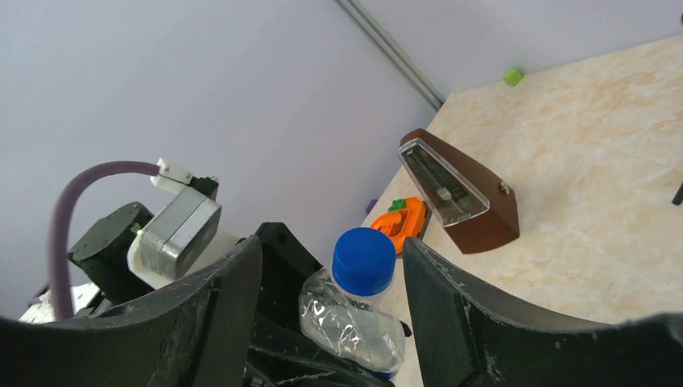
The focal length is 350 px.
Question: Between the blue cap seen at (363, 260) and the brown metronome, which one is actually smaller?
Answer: the blue cap

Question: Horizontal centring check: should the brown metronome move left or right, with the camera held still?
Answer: left

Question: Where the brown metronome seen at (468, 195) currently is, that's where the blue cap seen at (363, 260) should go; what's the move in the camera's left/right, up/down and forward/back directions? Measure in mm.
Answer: right 163 mm, up 30 mm and forward 316 mm

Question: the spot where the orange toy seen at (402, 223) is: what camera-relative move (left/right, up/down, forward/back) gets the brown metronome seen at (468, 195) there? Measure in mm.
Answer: left 53 mm, down 56 mm and forward 217 mm

